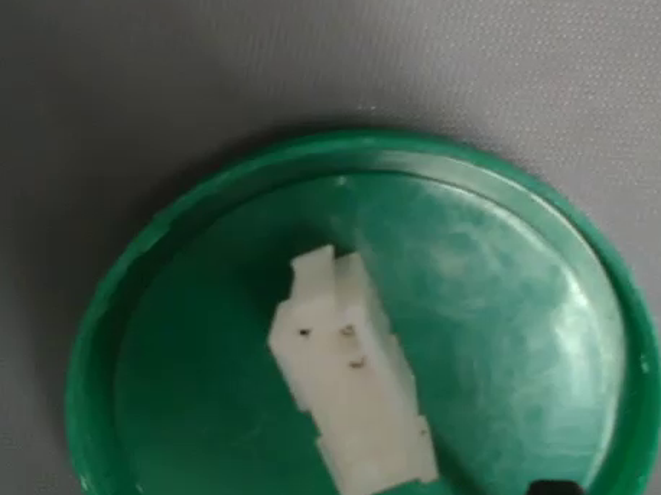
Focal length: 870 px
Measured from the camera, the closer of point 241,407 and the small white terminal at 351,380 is the small white terminal at 351,380.
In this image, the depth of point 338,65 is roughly 12.2 cm.
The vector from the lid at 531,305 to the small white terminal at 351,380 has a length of 3.5 cm.
